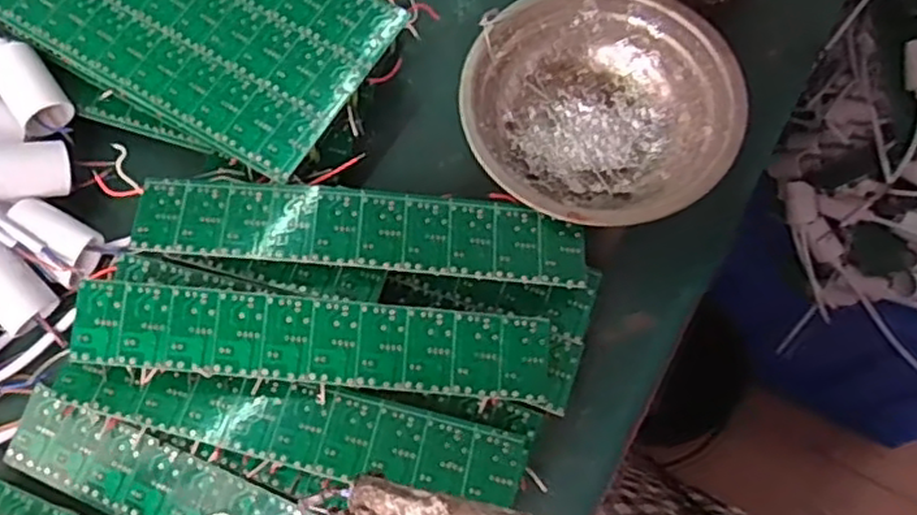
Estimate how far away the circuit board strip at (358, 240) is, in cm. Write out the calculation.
Edges: (136, 209), (585, 249)
Physical span ≈ 20.6 cm
Span in the image = √((585 - 136)² + (249 - 209)²) = 451 px
Focal length ≈ 740 px
Distance = focal length × physical span / span in the image = 740 × 20.6 / 451 = 33.8 cm
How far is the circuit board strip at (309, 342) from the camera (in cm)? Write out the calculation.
Edges: (74, 320), (550, 364)
Physical span ≈ 20.9 cm
Span in the image = √((550 - 74)² + (364 - 320)²) = 478 px
Distance = focal length × physical span / span in the image = 740 × 20.9 / 478 = 32.4 cm
